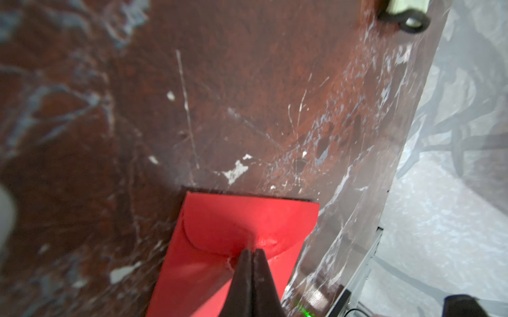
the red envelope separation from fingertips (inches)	1.1
